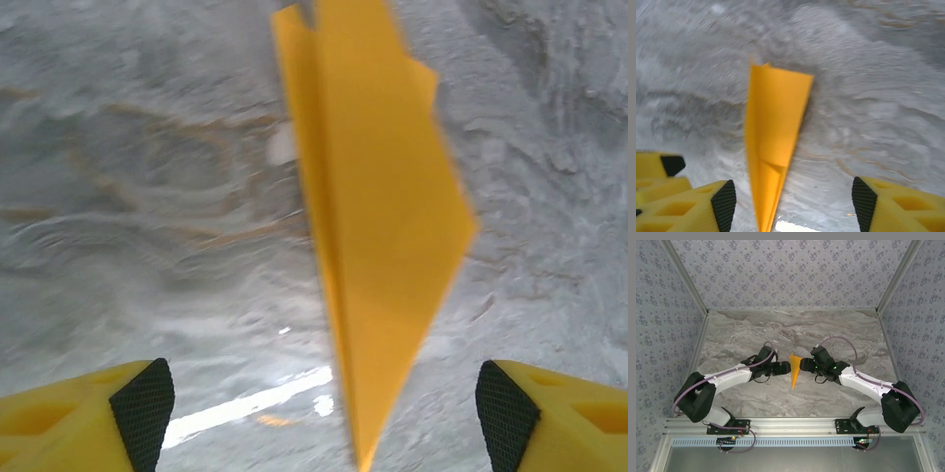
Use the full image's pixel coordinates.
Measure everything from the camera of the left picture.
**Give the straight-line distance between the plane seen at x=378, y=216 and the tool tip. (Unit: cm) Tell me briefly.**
About 10.0 centimetres straight-line.

